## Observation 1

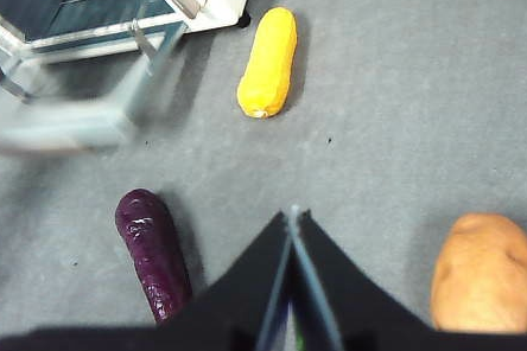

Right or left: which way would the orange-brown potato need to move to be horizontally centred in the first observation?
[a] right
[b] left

b

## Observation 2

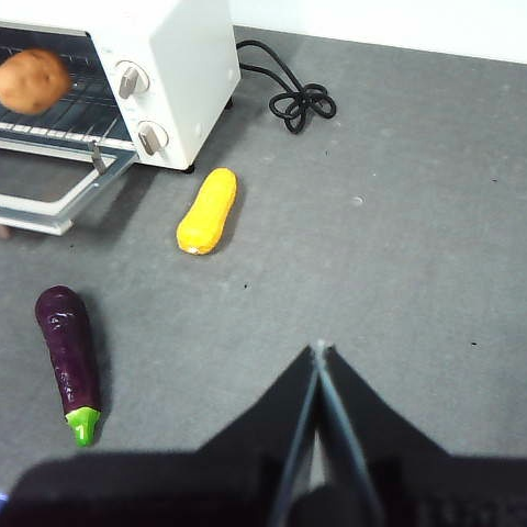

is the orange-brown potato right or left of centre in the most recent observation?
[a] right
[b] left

b

